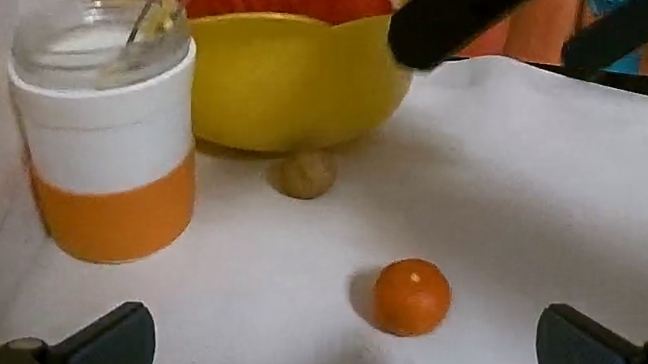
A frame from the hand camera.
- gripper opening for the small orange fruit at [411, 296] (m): 0.031
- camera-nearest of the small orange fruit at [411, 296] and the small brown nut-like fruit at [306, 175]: small orange fruit
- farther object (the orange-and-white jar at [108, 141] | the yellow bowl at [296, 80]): yellow bowl
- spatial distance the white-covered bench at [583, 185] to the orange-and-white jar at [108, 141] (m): 0.268
